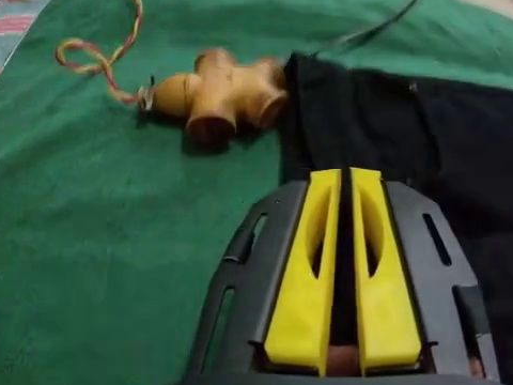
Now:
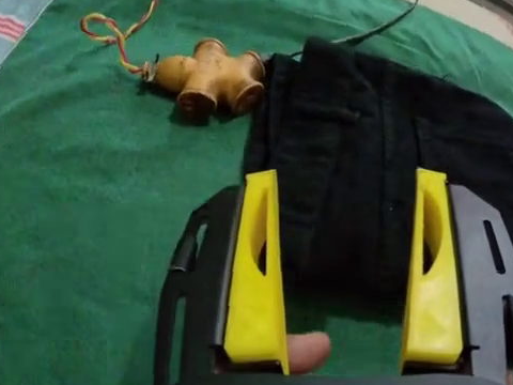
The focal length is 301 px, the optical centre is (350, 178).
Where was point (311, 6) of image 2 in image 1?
[316, 2]
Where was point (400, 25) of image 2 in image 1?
[413, 11]
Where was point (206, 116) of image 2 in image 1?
[225, 141]
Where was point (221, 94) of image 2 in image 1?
[240, 112]
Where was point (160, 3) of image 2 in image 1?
[146, 21]
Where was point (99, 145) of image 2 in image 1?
[100, 197]
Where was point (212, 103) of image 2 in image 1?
[229, 124]
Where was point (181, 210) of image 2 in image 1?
[215, 262]
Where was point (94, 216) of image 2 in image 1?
[109, 287]
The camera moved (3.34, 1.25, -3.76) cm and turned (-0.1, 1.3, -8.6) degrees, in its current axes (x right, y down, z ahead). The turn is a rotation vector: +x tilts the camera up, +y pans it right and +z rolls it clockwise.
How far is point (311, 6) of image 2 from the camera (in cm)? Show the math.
Match in image 1: (316, 2)
Lens distortion: too large to triangulate
Depth by eye ≈ 33.7 cm
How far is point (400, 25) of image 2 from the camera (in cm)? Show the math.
Match in image 1: (413, 11)
Lens distortion: too large to triangulate
Depth by eye ≈ 39.0 cm
